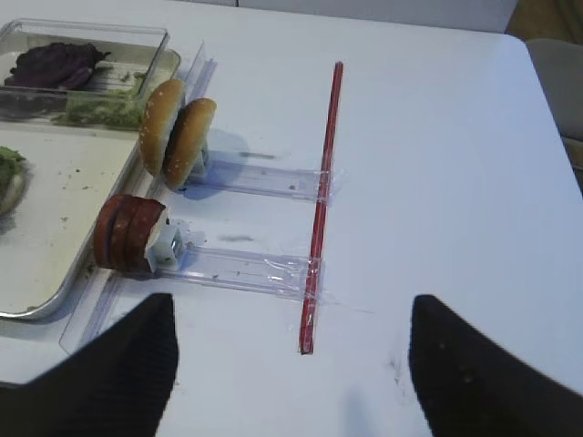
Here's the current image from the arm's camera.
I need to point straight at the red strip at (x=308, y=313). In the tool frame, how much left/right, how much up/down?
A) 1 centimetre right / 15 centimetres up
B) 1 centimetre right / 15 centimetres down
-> B
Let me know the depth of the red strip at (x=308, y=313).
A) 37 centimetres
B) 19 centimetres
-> A
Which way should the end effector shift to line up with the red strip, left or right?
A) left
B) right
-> B
